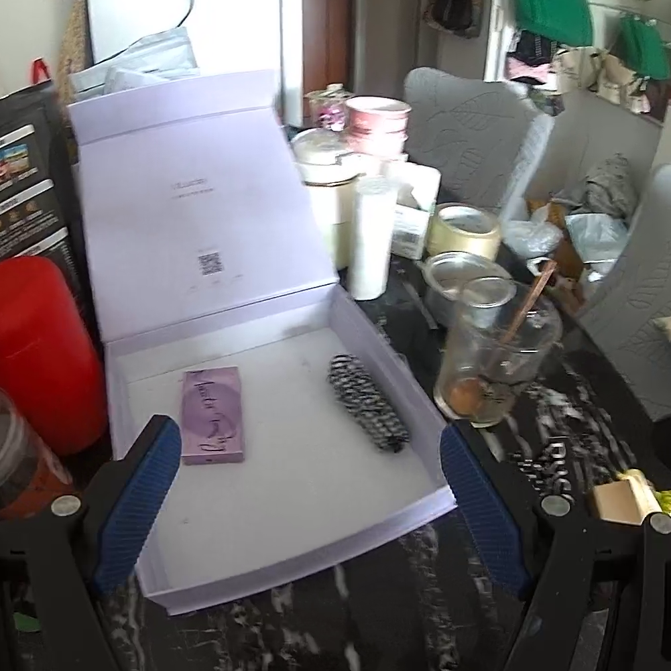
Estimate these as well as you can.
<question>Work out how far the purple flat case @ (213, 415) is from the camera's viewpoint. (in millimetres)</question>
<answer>~322 millimetres</answer>
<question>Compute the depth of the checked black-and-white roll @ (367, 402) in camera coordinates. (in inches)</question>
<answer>~13 inches</answer>
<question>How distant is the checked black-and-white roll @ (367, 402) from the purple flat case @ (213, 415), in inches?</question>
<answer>~5 inches</answer>
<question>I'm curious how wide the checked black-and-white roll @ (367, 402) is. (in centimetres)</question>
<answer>~3 centimetres</answer>
